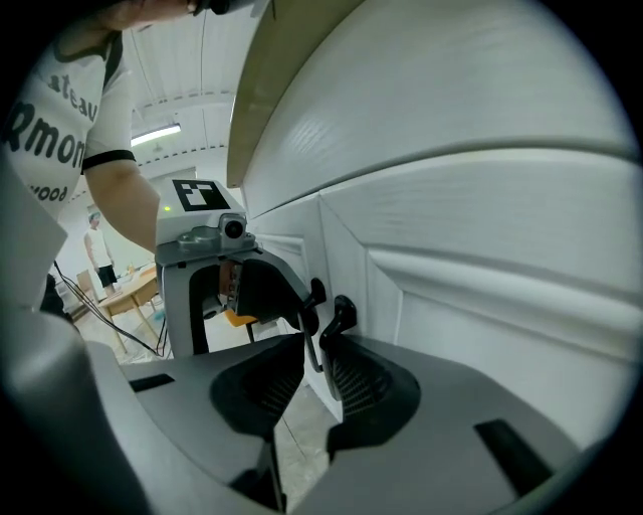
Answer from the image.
The spot at 193,163 is more remote from the camera than the spot at 356,289 by 2558 mm.
From the viewpoint of this photo, the spot at 213,169 is 2891 mm away.
Out of the spot at 246,336 and the spot at 262,202, closest to the camera is the spot at 262,202.
